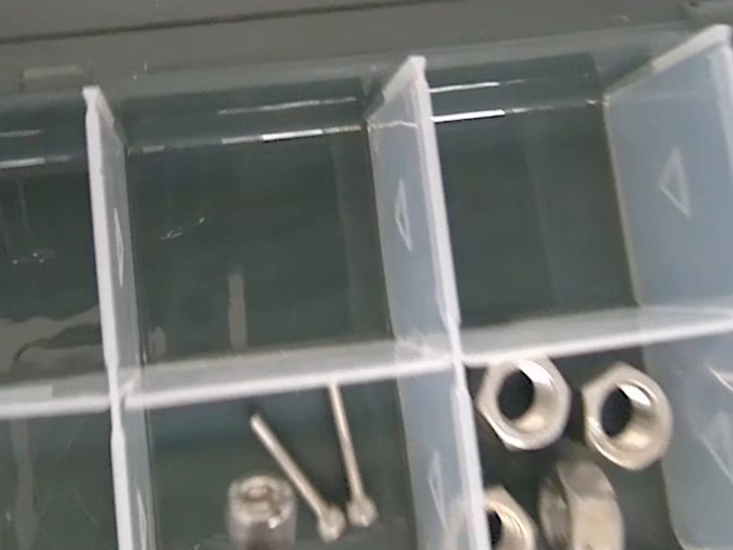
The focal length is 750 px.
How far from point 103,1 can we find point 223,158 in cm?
5.7

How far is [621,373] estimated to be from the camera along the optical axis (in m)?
0.221

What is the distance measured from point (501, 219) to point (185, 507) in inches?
4.62

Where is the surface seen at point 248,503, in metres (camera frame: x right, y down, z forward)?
(-0.015, 0.026, 0.095)

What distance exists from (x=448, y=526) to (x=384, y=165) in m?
0.085

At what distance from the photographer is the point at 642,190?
224 mm

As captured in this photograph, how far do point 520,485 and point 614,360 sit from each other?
4.3cm

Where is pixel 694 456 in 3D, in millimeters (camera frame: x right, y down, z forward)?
(83, 43, 220)

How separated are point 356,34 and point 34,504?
155 millimetres

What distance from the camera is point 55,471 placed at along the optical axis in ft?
0.663

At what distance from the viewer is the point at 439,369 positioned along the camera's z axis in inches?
7.10

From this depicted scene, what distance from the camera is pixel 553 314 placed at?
0.754 ft

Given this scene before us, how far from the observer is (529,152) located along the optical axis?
0.757 ft

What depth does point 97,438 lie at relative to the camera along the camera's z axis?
0.671 ft

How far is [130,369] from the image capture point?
0.581 feet

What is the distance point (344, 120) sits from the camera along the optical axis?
0.216 meters

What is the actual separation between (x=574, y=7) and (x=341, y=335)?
117mm

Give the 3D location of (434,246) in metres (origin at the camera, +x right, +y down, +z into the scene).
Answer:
(0.014, -0.007, 0.172)
